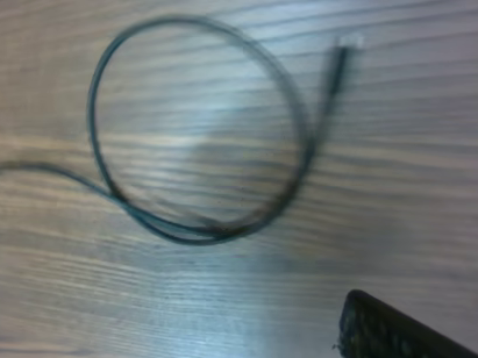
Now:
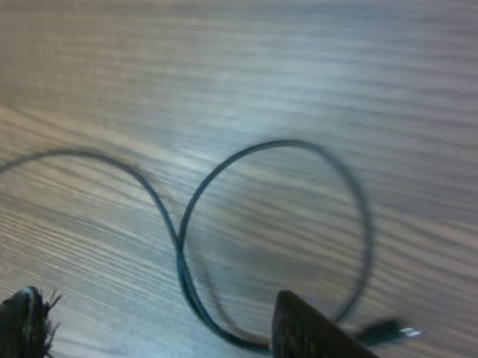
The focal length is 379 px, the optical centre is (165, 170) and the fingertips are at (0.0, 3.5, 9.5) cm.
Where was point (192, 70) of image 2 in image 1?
[64, 49]
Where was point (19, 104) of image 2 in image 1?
out of view
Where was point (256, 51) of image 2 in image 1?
[121, 7]
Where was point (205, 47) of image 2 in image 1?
[69, 19]
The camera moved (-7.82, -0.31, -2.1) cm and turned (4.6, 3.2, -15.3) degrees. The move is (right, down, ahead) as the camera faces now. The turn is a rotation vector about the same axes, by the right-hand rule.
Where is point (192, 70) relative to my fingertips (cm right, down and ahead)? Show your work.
Same point in image 1: (64, 49)
Lens distortion: small
Without the rotation = (64, 49) rotated by (-4.6, -3.2, 15.3) degrees = (75, 55)
Shift in x = 75 - 192 = -117 px
Pixels from centre = 75 - 165 = -90 px
Depth = (focal length * move right - pixels from centre * move ahead) / shift = (379 * (-7.82) - (-90) * (-2.1)) / (-117) = (-2963.78 - 189) / (-117) = -3152.78 / (-117) = 26.9 cm
Right of the camera = (x - centre x) * depth / focal length = (192 - 165) * 26.9 / 379 = 1.9 cm
Down from the camera = (y - centre y) * depth / focal length = (70 - 170) * 26.9 / 379 = -7.1 cm
From the fingertips = (right, down, depth) - fingertips = (1.9, -7.1, 26.9) - (0.0, 3.5, 9.5) = (1.9, -10.6, 17.4) cm
Between the fingers? no
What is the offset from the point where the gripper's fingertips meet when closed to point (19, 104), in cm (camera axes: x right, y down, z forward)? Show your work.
Same point in image 1: out of view, so can't triangulate
Depth by eye: about 30.4 cm
Right of the camera = (x - centre x) * depth / focal length = (19 - 165) * 30.4 / 379 = -11.7 cm
Down from the camera = (y - centre y) * depth / focal length = (104 - 170) * 30.4 / 379 = -5.3 cm
From the fingertips = (right, down, depth) - fingertips = (-11.7, -5.3, 30.4) - (0.0, 3.5, 9.5) = (-11.7, -8.8, 20.9) cm
Between the fingers? no
